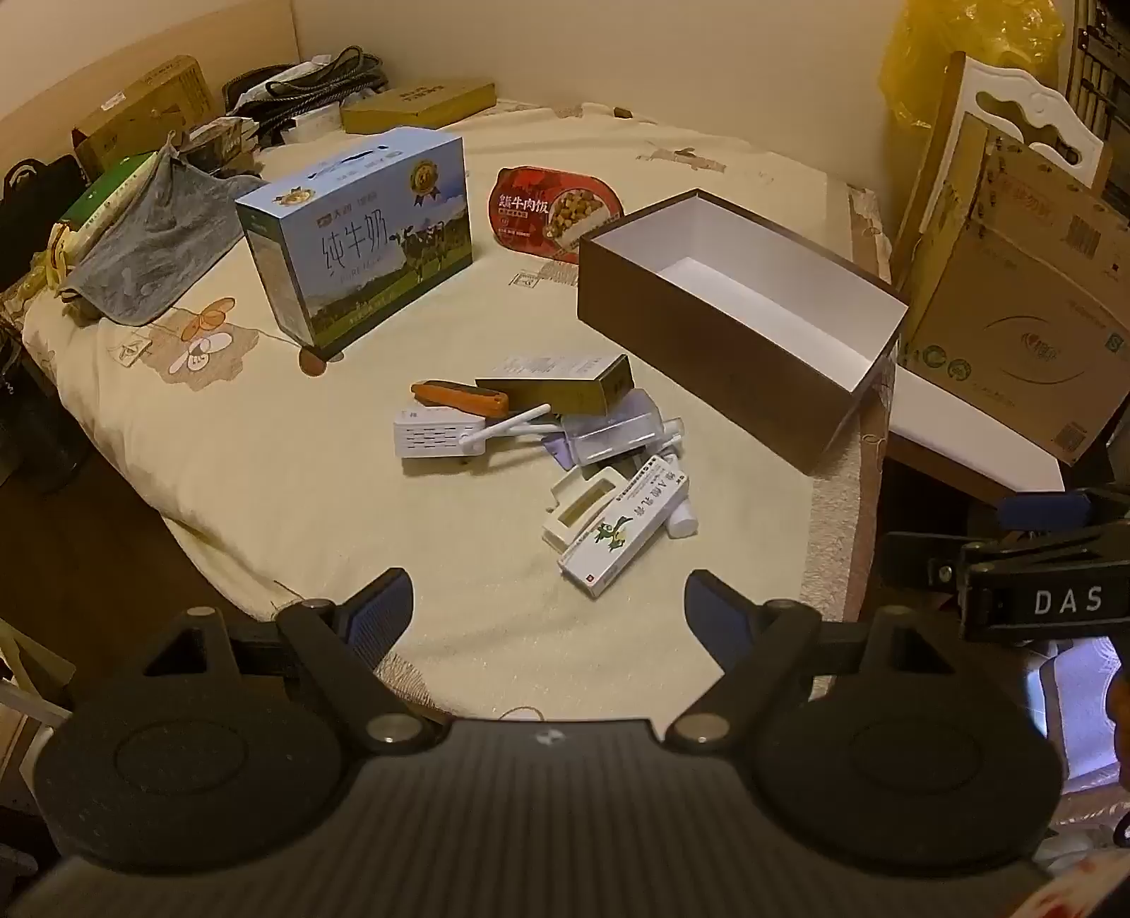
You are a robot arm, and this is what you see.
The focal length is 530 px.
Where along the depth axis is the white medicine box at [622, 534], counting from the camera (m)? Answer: 0.422
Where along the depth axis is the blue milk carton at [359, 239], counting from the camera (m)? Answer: 0.558
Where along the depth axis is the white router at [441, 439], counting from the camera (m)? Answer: 0.477
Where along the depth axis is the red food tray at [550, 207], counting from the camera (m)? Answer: 0.710
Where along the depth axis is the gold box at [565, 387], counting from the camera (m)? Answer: 0.469
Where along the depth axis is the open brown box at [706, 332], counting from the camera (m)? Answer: 0.503
